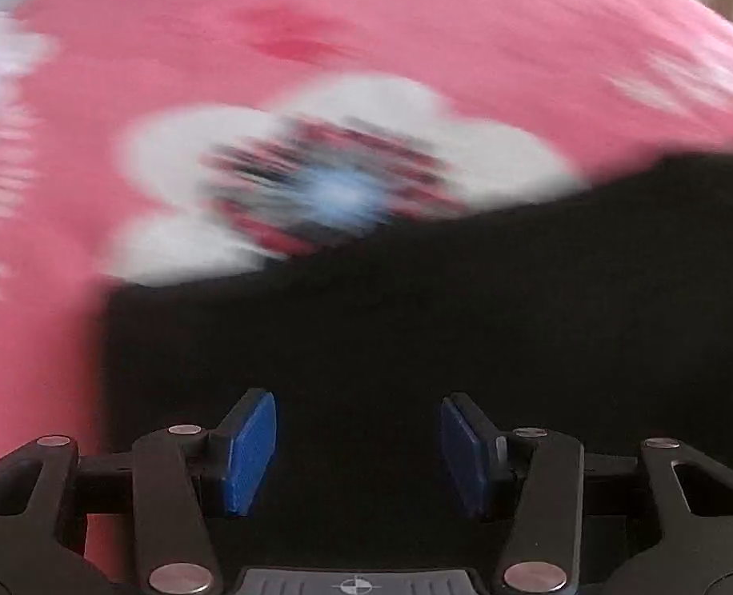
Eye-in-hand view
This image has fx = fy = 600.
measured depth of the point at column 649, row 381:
23.0cm.
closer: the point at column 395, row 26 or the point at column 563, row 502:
The point at column 563, row 502.
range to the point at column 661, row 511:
7.1cm.
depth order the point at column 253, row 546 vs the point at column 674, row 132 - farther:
The point at column 674, row 132.
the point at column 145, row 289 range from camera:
25.0cm.
